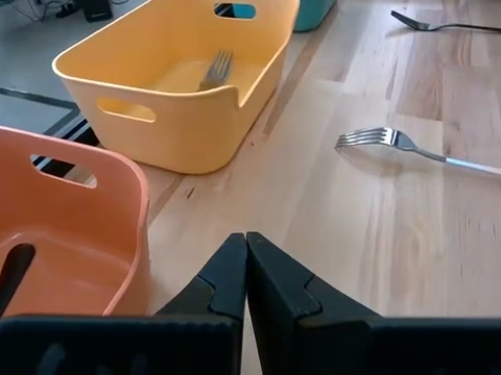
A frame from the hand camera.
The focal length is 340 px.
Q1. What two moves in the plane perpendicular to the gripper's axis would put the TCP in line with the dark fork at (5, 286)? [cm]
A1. Left 13.9 centimeters, down 6.9 centimeters.

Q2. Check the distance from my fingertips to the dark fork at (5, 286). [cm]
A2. 17.2 centimeters.

